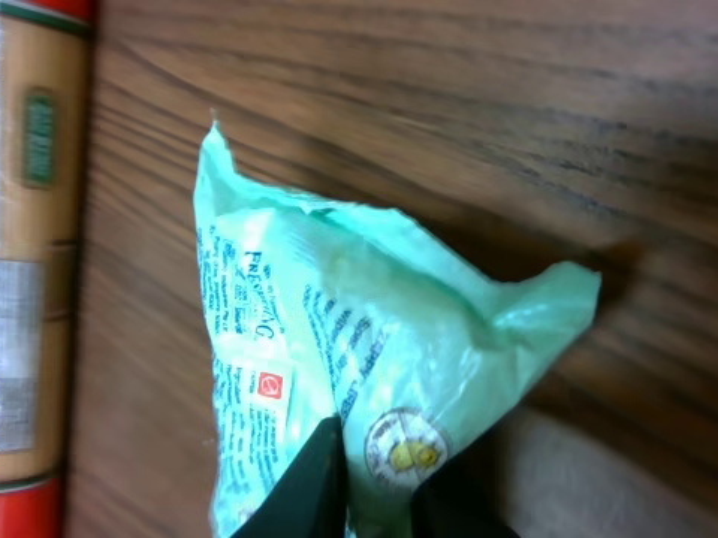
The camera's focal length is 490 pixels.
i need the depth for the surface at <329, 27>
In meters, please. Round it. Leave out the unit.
0.12
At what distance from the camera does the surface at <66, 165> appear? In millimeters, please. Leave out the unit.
174
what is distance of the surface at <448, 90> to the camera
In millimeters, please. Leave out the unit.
104
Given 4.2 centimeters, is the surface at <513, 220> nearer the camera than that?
No
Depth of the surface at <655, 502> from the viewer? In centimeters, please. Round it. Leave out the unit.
9
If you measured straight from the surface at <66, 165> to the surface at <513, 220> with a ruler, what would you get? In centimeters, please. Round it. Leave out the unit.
16
